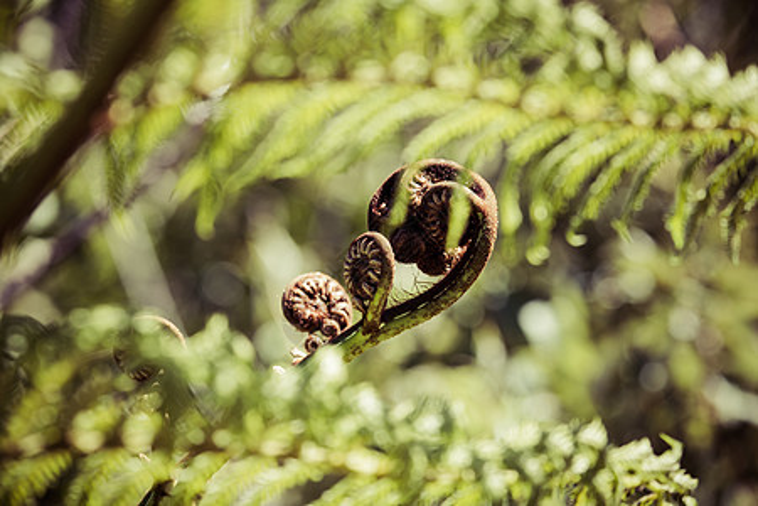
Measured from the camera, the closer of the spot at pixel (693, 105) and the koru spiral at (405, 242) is the koru spiral at (405, 242).
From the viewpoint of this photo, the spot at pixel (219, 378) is 41.0 centimeters away.
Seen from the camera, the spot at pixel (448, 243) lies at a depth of 42.6 centimeters.
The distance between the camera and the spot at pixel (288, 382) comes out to 41.3 centimeters.
